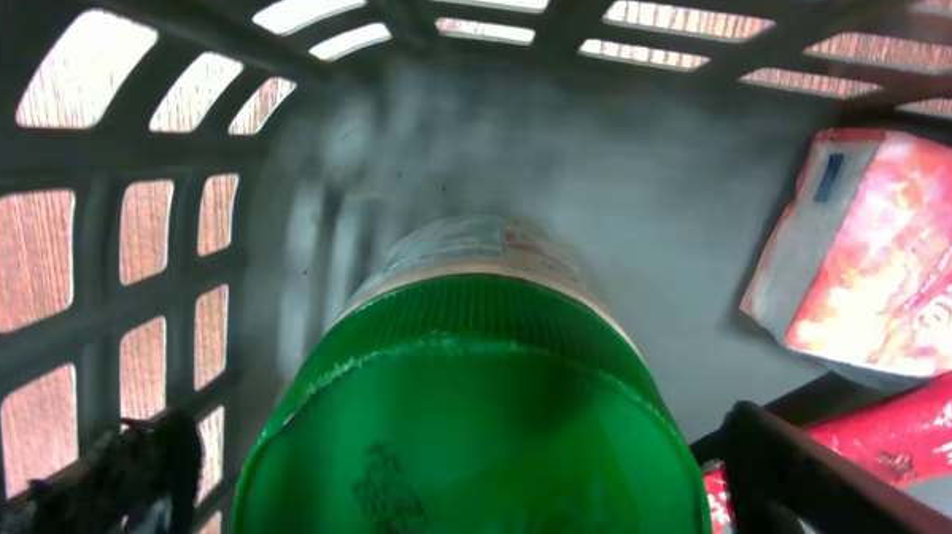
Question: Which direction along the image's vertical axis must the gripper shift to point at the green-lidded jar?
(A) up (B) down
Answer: A

